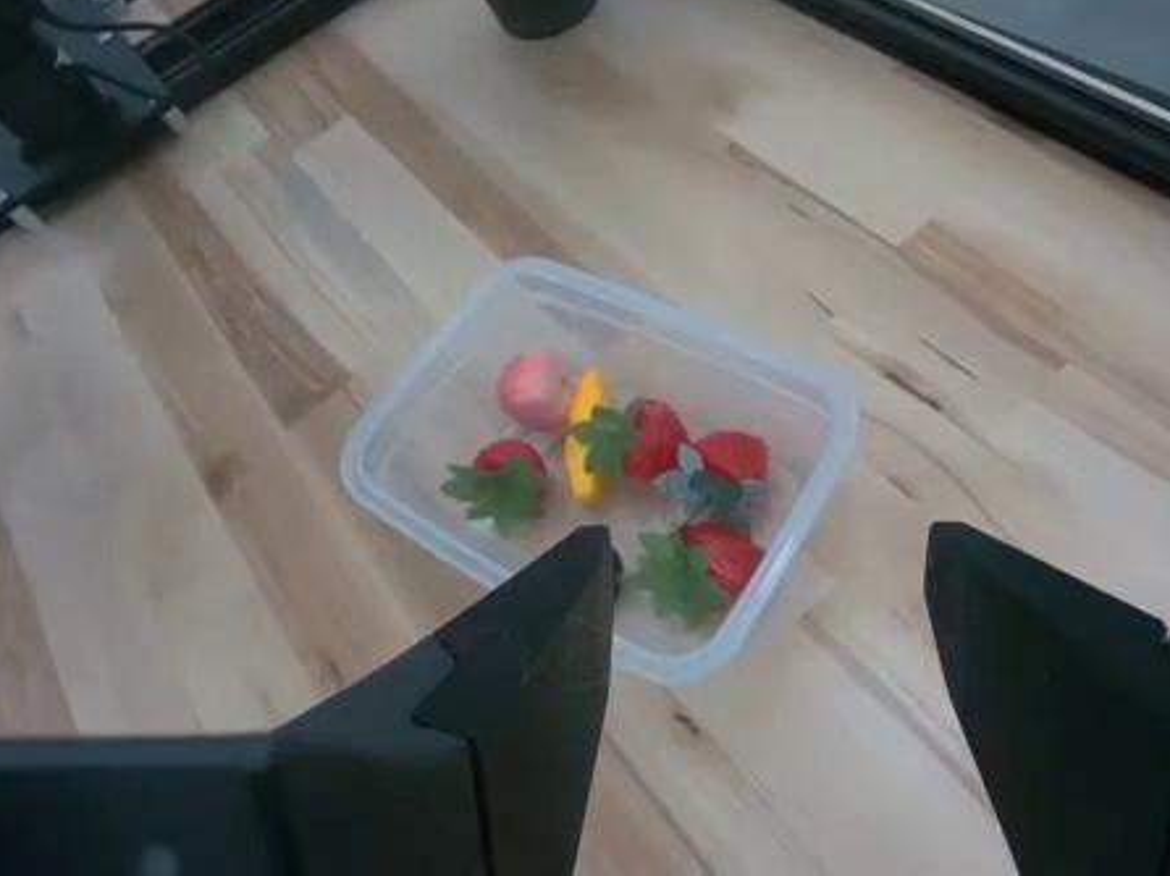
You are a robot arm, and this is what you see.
Operator: If the red strawberry at pixel (730, 562) were packed so it is in the same image column as the pink fruit at pixel (533, 389), would that mean pushing it left?
Robot: yes
Operator: If a cursor that belongs on the red strawberry at pixel (730, 562) sat on the pink fruit at pixel (533, 389) instead, which way would it be off, left or right?
Robot: left
